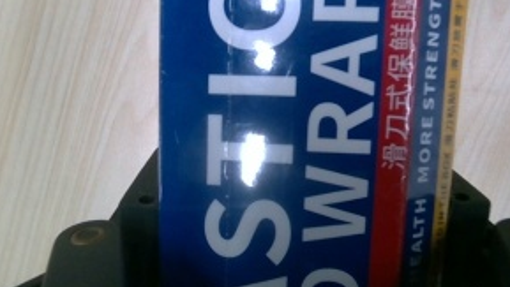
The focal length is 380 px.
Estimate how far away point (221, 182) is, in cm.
6.7
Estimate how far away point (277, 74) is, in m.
0.064
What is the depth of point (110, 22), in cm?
21.4
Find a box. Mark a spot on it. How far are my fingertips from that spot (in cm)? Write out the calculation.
Where the fingertips would meet: pixel (283, 166), depth: about 11.4 cm
Box: pixel (311, 39), depth: about 6.3 cm
Forward = object depth - fingertip depth = 6.3 - 11.4 = -5.1 cm
Right of the fingertips: about 0.0 cm
Down from the fingertips: about -2.4 cm
Straight-line distance = sqrt(forward^2 + right^2 + down^2) = sqrt((-5.1)^2 + 0.0^2 + (-2.4)^2) = 5.6 cm
